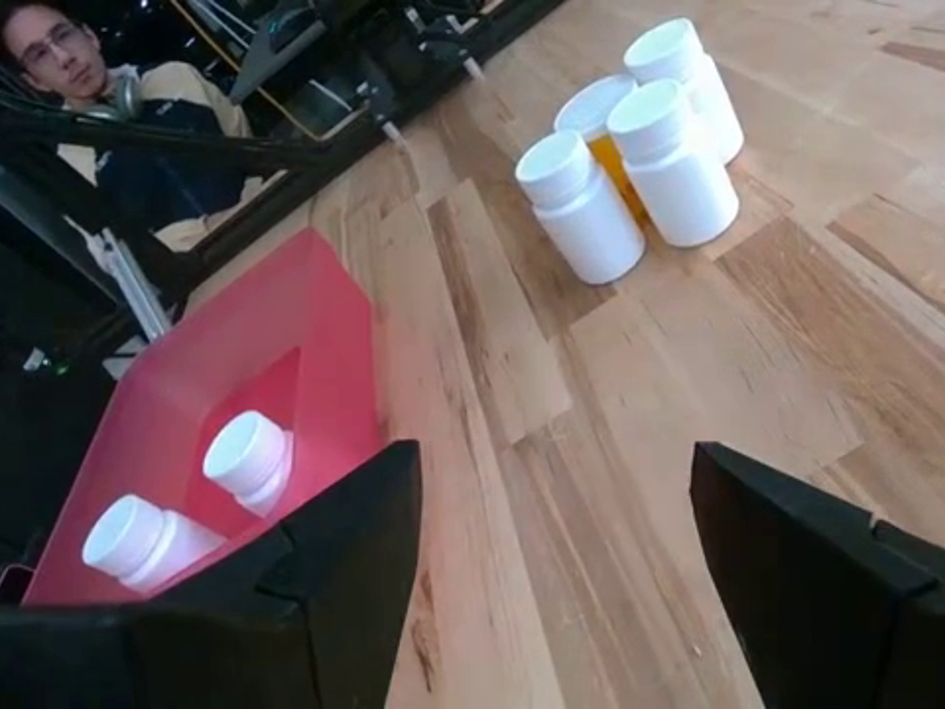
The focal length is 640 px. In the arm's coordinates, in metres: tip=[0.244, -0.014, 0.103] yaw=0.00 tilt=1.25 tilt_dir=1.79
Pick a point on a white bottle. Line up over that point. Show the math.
White bottle: pixel (680, 178)
Spot straight below the gripper: (783, 685)
Gap right in the image ≈ 0.028 m (measured in the arm's xy plane; from this camera angle, the point appears left of the landing spot)
Gap up in the image ≈ 0.198 m
Image right, in the arm's axes = (cos(yaw), sin(yaw)) = (cos(0.00), sin(0.00)) = (1.000, 0.000)
Image up, in the arm's axes = (-sin(yaw), cos(yaw)) = (0.000, 1.000)
Move = gap right × image right + gap up × image up = 0.028 × (1.000, 0.000) + 0.198 × (0.000, 1.000) = (0.028, 0.198) m
Goal = tip + move = (0.244, -0.014) + (0.028, 0.198) = (0.272, 0.184) m
Distance to move = √(0.028² + 0.198²) = 0.200 m
Already lined up (within 0.02 m)? 0.200 ≥ 0.02, so no
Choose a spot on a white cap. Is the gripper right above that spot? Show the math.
White cap: pixel (583, 115)
Spot straight below the gripper: (783, 685)
Gap right in the image ≈ 0.000 m
Gap up in the image ≈ 0.246 m
Image right, in the arm's axes = (cos(yaw), sin(yaw)) = (cos(0.00), sin(0.00)) = (1.000, 0.000)
Image up, in the arm's axes = (-sin(yaw), cos(yaw)) = (0.000, 1.000)
Move = gap right × image right + gap up × image up = 0.000 × (1.000, 0.000) + 0.246 × (0.000, 1.000) = (0.000, 0.246) m
Goal = tip + move = (0.244, -0.014) + (0.000, 0.246) = (0.244, 0.232) m
Distance to move = √(0.000² + 0.246²) = 0.246 m
Lined up (within 0.02 m)? 0.246 ≥ 0.02, so no
